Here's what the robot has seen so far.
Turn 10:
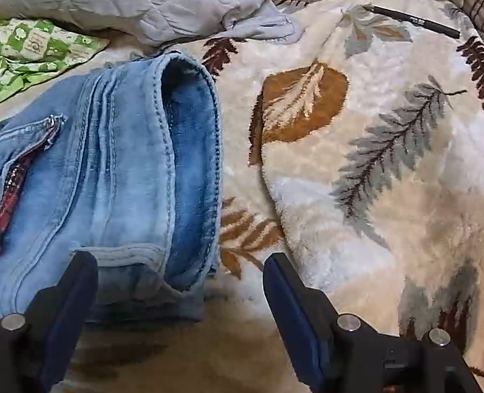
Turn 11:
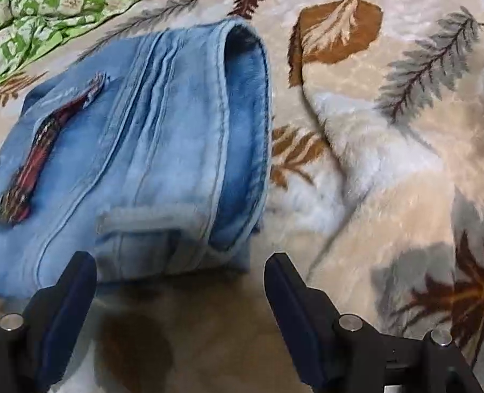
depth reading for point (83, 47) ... 15 inches.
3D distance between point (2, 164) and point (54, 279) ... 4 inches.
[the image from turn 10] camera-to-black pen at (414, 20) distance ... 15 inches.
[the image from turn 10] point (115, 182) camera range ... 7 inches.
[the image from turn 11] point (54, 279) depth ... 6 inches.
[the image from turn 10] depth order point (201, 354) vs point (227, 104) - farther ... Point (227, 104).
